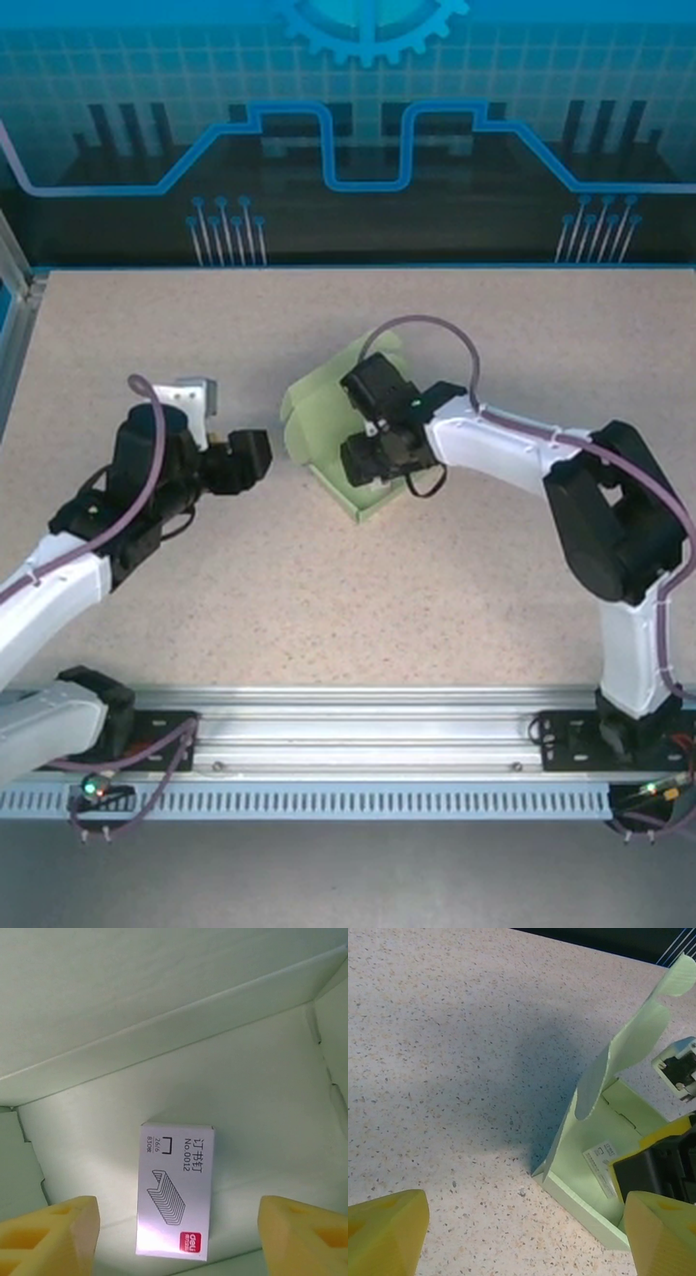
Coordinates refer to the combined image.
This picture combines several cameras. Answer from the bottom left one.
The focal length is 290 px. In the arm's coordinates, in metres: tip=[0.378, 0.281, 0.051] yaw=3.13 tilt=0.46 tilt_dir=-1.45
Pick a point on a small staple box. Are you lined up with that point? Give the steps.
Small staple box: pixel (174, 1190)
Where the gripper would land: (181, 1191)
Gap right in the picture ≈ -0.003 m
Gap up in the picture ≈ 0.000 m
Picture right, in the arm's axes = (cos(yaw), sin(yaw)) = (cos(3.13), sin(3.13)) = (-1.000, 0.012)
Picture up, in the arm's axes = (-sin(yaw), cos(yaw)) = (-0.012, -1.000)
Move = gap right × picture right + gap up × picture up = -0.003 × (-1.000, 0.012) + 0.000 × (-0.012, -1.000) = (0.003, 0.000) m
Target = tip + move = (0.378, 0.281) + (0.003, 0.000) = (0.381, 0.281) m
Length of the move = √(0.003² + 0.000²) = 0.003 m
Lined up (within 0.02 m)? 0.003 < 0.02, so yes
